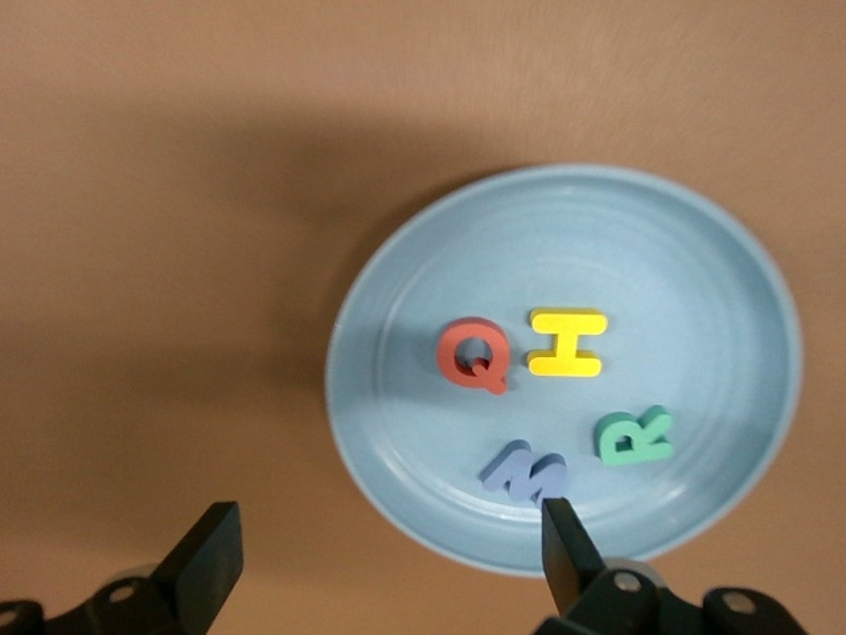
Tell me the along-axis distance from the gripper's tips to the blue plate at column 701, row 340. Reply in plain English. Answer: Looking down the gripper's axis, the fingertips are behind the blue plate at column 701, row 340 by 6.3 centimeters.
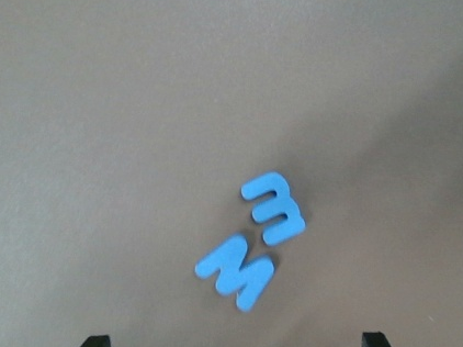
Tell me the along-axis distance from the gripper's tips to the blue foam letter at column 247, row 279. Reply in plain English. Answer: Looking down the gripper's axis, the fingertips are behind the blue foam letter at column 247, row 279 by 6.9 centimeters.
